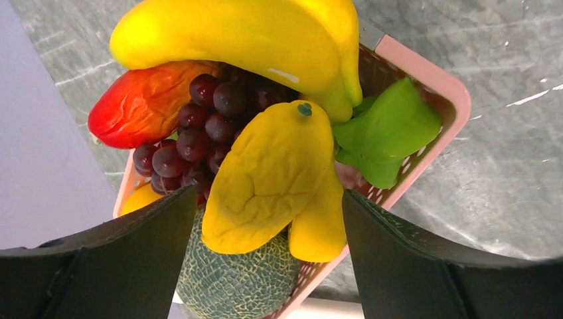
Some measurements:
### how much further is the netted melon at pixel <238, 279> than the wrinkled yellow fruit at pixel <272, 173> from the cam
0.087 m.

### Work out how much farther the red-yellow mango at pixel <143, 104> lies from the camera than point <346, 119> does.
0.029 m.

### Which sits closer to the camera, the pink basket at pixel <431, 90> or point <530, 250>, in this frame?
The pink basket at pixel <431, 90>.

